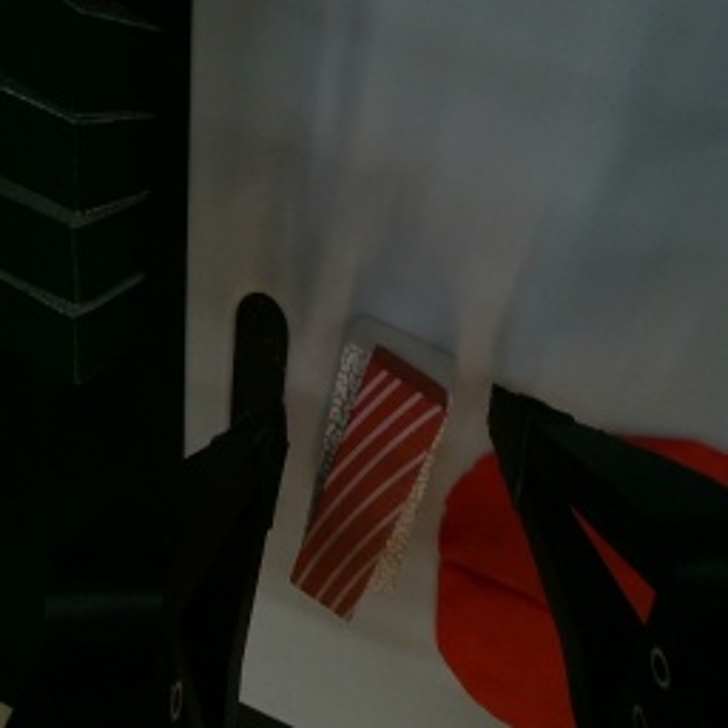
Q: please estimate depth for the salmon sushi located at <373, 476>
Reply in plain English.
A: In this image, the depth of the salmon sushi located at <373, 476> is roughly 15.1 centimeters.
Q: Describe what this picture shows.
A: In a dim scene, a dark two-fingered gripper hovers over a pale surface holding a toy-like piece of salmon sushi, with a bright red object off to the right.
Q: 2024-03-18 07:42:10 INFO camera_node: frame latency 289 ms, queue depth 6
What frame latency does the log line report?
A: 289 ms
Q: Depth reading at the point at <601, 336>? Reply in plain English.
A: The picture puts the point at <601, 336> at a depth of 13.0 centimeters.
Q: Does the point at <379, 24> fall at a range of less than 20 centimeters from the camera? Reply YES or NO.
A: YES
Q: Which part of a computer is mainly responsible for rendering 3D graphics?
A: The graphics processor (GPU)
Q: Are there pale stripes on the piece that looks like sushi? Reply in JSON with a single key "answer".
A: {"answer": "yes"}
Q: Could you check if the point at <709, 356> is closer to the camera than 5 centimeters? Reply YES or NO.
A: NO
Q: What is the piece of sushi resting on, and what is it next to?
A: The sushi is on a pale surface, next to a bright red object.
